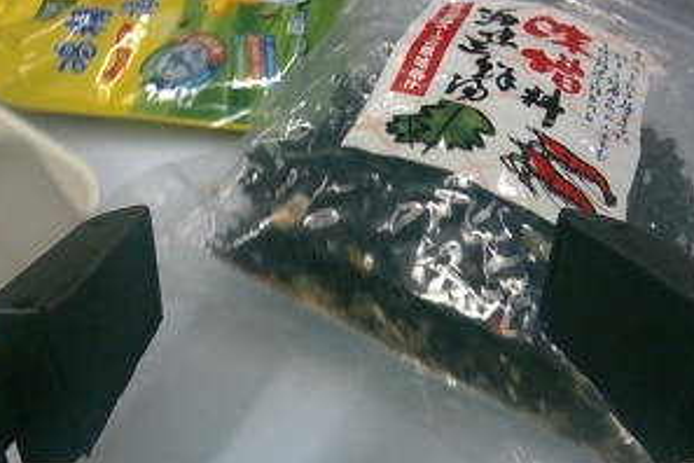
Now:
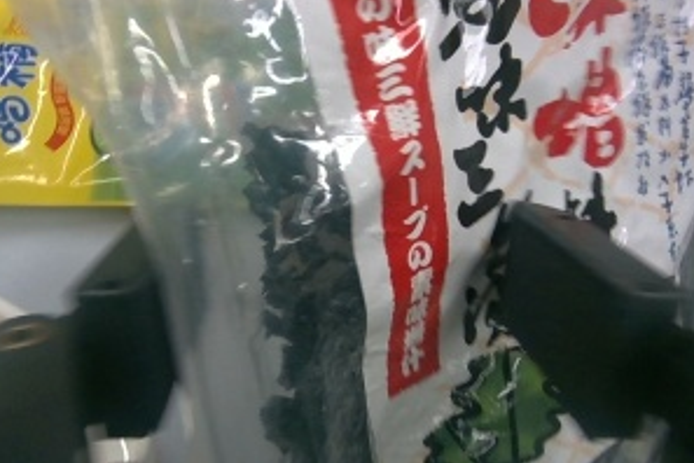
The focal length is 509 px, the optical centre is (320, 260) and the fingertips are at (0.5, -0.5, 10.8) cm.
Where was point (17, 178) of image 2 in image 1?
[75, 96]
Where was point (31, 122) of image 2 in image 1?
[96, 60]
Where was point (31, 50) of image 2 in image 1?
[109, 12]
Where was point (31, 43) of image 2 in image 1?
[111, 8]
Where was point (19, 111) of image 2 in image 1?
[89, 52]
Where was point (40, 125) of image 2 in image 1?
[103, 62]
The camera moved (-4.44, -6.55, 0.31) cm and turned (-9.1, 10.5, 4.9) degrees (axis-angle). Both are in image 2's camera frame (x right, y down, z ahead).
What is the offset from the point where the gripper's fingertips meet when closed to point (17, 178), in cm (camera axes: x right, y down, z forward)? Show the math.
In image 1: (75, 96)
Lens distortion: small
With the camera's turn undone = (75, 96) rotated by (9.1, -10.5, -4.9) degrees = (-96, 4)
Disparity in y = 4 - 178 = -174 px
Pixels from centre = 4 - 260 = -256 px
Depth = (focal length * move down - pixels from centre * move ahead) / disparity = (509 * (-6.55) - (-256) * 0.31) / (-174) = (-3333.95 - (-79.36)) / (-174) = -3254.59 / (-174) = 18.7 cm
Right of the camera = (x - centre x) * depth / focal length = (17 - 320) * 18.7 / 509 = -11.1 cm
Down from the camera = (y - centre y) * depth / focal length = (178 - 260) * 18.7 / 509 = -3.0 cm
Offset = (right, down, depth) - fingertips = (-11.1, -3.0, 18.7) - (0.5, -0.5, 10.8) = (-11.6, -2.5, 7.9) cm
Between the fingers? no
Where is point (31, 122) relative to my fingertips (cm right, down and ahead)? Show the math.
In image 1: (96, 60)
Lens distortion: small
With the camera's turn undone = (96, 60) rotated by (9.1, -10.5, -4.9) degrees = (-77, -42)
Disparity in y = -42 - 122 = -164 px
Pixels from centre = -42 - 260 = -302 px
Depth = (focal length * move down - pixels from centre * move ahead) / disparity = (509 * (-6.55) - (-302) * 0.31) / (-164) = (-3333.95 - (-93.62)) / (-164) = -3240.33 / (-164) = 19.8 cm
Right of the camera ~ -11.4 cm
Down from the camera ~ -5.4 cm
Offset = (right, down, depth) - fingertips = (-11.4, -5.4, 19.8) - (0.5, -0.5, 10.8) = (-11.9, -4.9, 9.0) cm
Between the fingers? no
